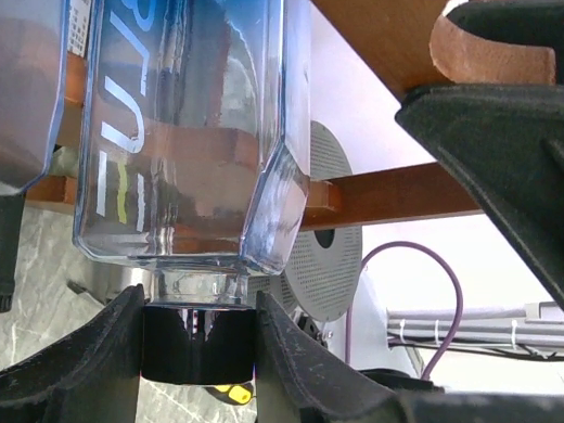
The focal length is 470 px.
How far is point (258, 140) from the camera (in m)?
0.121
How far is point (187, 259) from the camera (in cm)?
12.5
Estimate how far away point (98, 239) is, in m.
0.127
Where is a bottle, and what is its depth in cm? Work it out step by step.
Location: (194, 161)
Edge pixels: (82, 140), (308, 145)
Size in the image = sqrt((308 - 82)**2 + (145 - 140)**2) = 226 px
Actual size ~ 6.3 cm
Depth = focal length * actual size / size in the image = 470 * 6.3 / 226 = 13.1 cm
